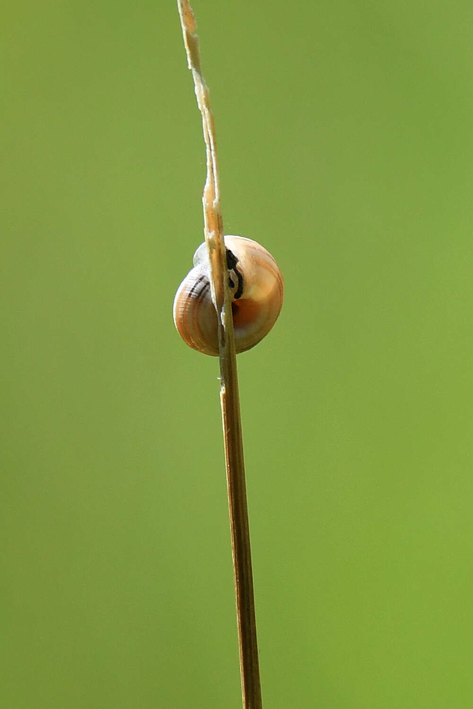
Seen from the camera, pixel (253,254) lies at a depth of ten centimetres.
The orange tinted shell located at (245,298) sits ten centimetres from the camera.
The photo places pixel (257,265) at a depth of ten centimetres.
The range from the camera to pixel (256,315) is ten centimetres.
